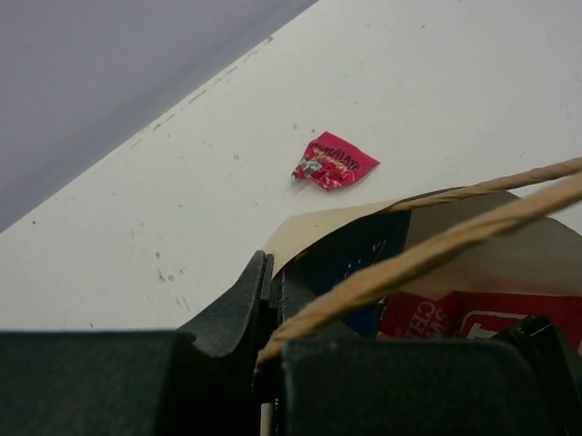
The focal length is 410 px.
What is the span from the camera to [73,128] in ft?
1.922

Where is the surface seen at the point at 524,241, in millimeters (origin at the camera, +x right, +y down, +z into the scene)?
(125, 12, 214)

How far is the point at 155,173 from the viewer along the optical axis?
56.5 cm

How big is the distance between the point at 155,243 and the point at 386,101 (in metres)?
0.355

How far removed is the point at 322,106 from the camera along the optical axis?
0.563 meters

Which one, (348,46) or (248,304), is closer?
(248,304)

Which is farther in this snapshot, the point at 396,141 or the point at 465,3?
the point at 465,3

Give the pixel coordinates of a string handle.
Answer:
[454,236]

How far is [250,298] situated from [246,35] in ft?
2.166

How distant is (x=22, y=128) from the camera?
541mm

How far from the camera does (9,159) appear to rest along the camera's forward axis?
0.555 meters

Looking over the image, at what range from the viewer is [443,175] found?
1.547 ft

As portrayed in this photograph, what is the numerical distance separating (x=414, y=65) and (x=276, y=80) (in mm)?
200

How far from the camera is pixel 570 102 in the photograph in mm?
485

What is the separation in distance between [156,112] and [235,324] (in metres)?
0.613

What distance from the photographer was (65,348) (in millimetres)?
36

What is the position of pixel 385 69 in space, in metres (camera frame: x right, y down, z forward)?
(0.135, -0.213, 0.574)
